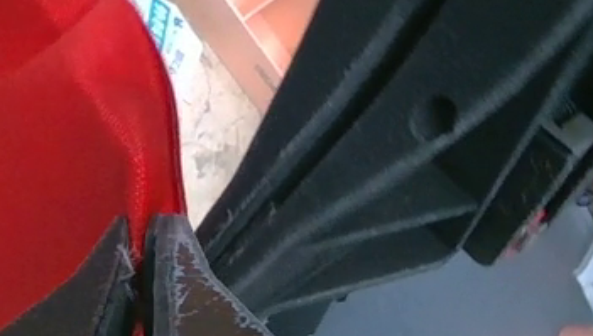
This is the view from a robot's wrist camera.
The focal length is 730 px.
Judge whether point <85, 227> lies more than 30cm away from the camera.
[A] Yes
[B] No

[B] No

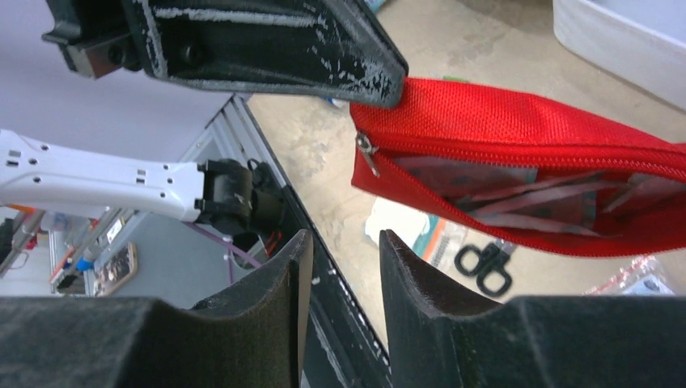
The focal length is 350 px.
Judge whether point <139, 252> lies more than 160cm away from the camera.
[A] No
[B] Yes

[A] No

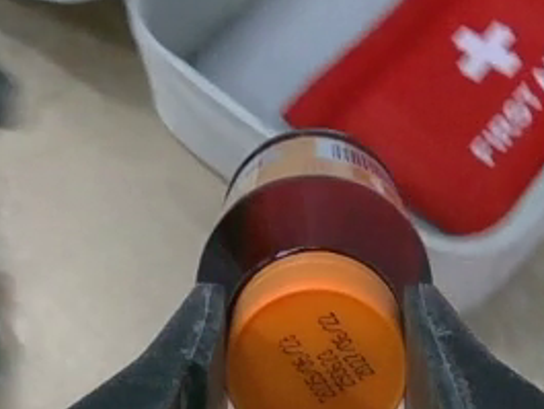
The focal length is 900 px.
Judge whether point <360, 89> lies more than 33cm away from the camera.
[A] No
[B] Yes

[B] Yes

